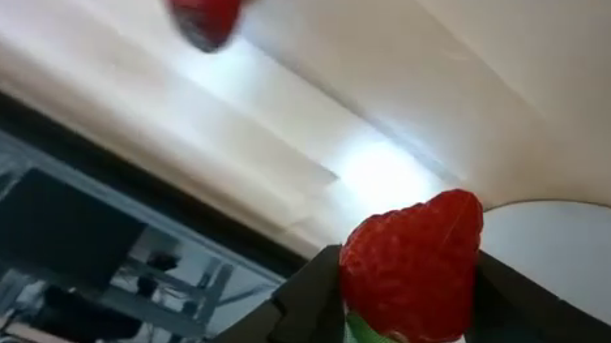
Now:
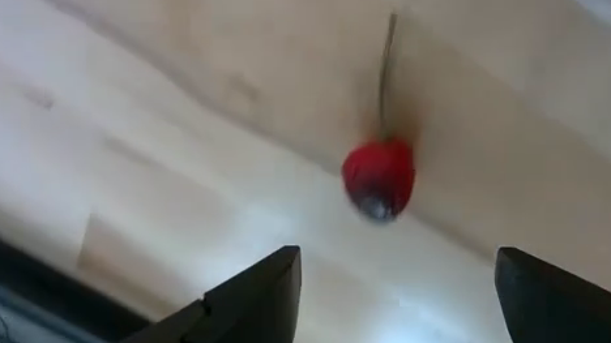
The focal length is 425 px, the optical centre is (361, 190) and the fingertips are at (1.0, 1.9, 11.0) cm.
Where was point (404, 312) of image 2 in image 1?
[268, 135]
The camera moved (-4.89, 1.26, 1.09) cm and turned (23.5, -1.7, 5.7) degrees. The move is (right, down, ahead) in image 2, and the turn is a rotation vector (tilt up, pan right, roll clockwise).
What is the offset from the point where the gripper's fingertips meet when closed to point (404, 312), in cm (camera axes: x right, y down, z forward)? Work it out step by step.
In image 1: (268, 135)
Lens distortion: small
Corrected for the turn = (268, 135) rotated by (-23.5, 1.7, -5.7) degrees = (282, 322)
Parallax in x = 282 - 404 = -122 px
Pixels from centre = 282 - 361 = -79 px
Depth = (focal length × move right - pixels from centre × move ahead) / parallax = (425 × (-4.89) - (-79) × 1.09) / (-122) = (-2078.25 - (-86.11)) / (-122) = -1992.14 / (-122) = 16.3 cm
Right of the camera = (x - centre x) × depth / focal length = (404 - 361) × 16.3 / 425 = 1.6 cm
Down from the camera = (y - centre y) × depth / focal length = (312 - 190) × 16.3 / 425 = 4.7 cm
From the fingertips = (right, down, depth) - fingertips = (1.6, 4.7, 16.3) - (1.0, 1.9, 11.0) = (0.6, 2.8, 5.3) cm
Between the fingers? no
